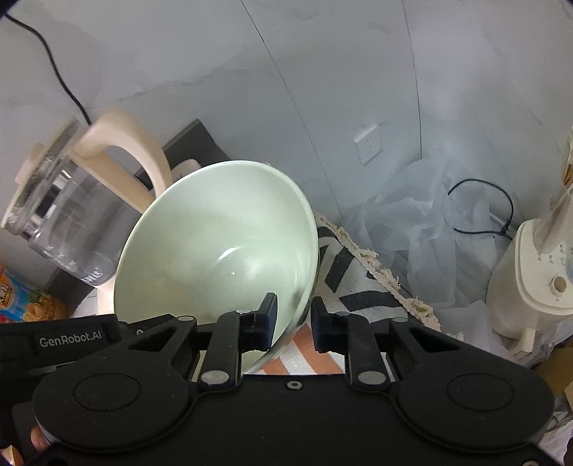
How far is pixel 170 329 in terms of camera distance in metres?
0.081

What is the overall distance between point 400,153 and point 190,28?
26.25 inches

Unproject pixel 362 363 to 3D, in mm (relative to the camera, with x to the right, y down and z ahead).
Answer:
(18, 33, 63)

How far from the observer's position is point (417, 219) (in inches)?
25.99

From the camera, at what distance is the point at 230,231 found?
0.191m

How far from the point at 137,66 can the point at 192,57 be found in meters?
0.084

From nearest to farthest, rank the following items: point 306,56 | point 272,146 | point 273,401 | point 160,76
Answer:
1. point 273,401
2. point 160,76
3. point 306,56
4. point 272,146

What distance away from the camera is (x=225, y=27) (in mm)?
301

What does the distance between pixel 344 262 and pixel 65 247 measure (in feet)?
0.851

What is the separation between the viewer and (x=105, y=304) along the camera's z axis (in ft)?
0.863

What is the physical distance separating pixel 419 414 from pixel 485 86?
0.667 m

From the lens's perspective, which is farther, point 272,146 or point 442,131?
point 442,131

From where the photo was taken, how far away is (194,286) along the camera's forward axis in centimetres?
19.0

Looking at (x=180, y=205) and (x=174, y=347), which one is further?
(x=180, y=205)

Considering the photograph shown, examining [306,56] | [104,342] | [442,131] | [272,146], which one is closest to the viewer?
[104,342]

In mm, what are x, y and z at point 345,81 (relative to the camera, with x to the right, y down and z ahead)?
(106, -323, 483)

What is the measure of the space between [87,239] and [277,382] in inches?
9.56

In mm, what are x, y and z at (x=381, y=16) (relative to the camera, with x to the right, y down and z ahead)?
(191, -483, 412)

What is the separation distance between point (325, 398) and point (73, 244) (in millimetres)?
260

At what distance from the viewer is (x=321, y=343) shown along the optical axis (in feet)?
0.314

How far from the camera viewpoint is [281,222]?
170mm

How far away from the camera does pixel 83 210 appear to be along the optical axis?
189 mm

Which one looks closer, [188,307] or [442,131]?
[188,307]
